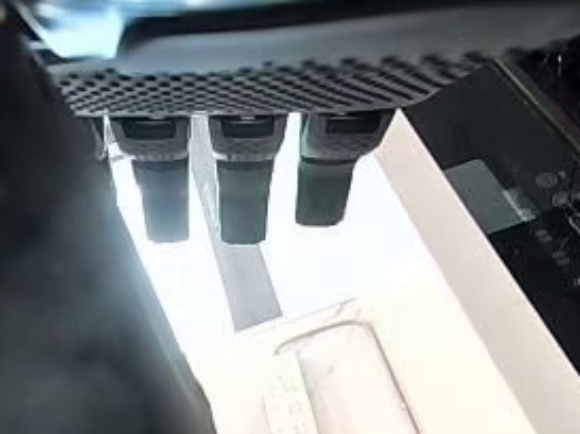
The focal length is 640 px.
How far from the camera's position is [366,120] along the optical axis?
5.15 inches

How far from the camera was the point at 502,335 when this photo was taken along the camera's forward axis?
426 millimetres

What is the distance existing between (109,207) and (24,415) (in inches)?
0.78

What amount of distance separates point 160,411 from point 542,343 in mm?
398

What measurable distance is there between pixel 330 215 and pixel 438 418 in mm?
805

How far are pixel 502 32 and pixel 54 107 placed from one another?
0.129 feet

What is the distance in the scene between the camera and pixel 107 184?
0.059 meters

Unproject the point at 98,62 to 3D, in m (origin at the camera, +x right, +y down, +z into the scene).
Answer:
(-0.019, -0.015, 0.064)

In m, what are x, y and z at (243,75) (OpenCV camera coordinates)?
(-0.006, -0.016, 0.075)

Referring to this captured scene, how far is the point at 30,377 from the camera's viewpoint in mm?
50

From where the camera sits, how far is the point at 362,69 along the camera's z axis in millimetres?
77

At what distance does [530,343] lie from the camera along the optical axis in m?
0.418

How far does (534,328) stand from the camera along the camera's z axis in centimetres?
42.3

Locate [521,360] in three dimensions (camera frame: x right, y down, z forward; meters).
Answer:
(0.141, 0.089, 0.412)

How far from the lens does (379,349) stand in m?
1.048

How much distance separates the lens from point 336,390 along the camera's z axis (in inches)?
39.98
